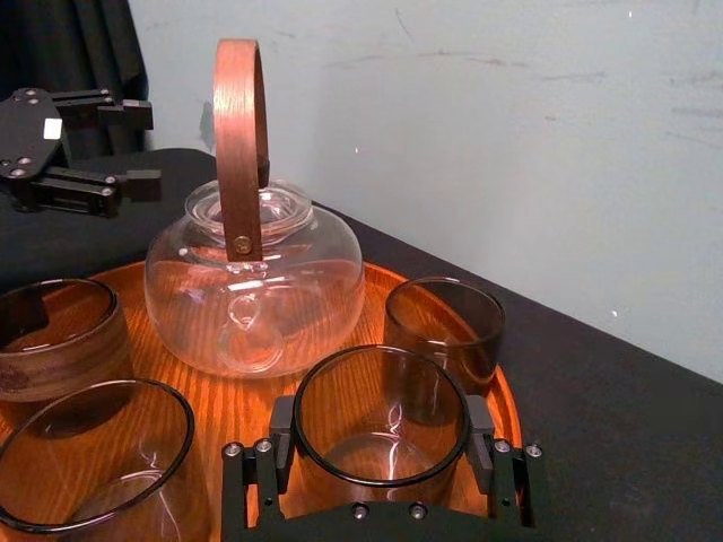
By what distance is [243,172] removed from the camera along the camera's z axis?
20.9 centimetres

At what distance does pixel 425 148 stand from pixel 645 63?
18.7cm

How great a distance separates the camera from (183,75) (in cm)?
72.8

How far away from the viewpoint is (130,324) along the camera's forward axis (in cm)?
32.1

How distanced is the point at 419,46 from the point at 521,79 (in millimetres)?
105

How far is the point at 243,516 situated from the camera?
5.30 inches

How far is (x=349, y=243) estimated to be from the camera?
0.294 metres

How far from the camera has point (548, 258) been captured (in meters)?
0.362

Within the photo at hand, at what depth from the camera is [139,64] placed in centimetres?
82.3

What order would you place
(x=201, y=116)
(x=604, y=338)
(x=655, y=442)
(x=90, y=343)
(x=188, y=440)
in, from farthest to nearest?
1. (x=201, y=116)
2. (x=604, y=338)
3. (x=655, y=442)
4. (x=90, y=343)
5. (x=188, y=440)

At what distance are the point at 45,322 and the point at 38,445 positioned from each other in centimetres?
11.6

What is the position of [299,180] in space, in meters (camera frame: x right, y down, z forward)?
(-0.083, -0.128, 0.581)

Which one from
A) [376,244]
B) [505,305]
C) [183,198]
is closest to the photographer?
[505,305]

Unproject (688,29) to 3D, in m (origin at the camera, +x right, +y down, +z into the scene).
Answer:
(0.189, -0.144, 0.257)

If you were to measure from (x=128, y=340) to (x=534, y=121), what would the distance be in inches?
12.49

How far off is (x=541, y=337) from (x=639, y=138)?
5.90 inches

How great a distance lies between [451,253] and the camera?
0.434m

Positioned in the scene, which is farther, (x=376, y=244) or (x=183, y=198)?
(x=183, y=198)

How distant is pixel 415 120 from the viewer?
41.7 centimetres

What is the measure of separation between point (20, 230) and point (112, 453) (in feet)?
1.213

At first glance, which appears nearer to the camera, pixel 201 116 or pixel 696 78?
pixel 696 78

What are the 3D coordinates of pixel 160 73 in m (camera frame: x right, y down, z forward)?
(-0.364, -0.367, 0.792)

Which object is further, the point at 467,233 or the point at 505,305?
the point at 467,233
